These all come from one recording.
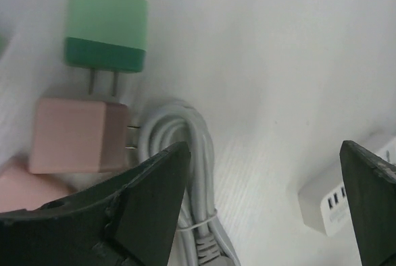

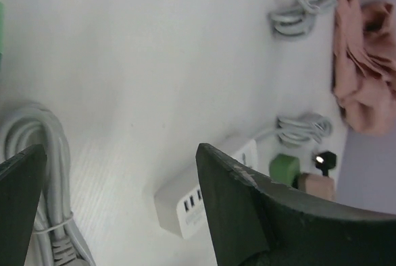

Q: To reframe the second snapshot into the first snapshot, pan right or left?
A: left
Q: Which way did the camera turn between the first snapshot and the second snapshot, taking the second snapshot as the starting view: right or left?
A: left
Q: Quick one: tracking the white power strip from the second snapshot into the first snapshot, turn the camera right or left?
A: right
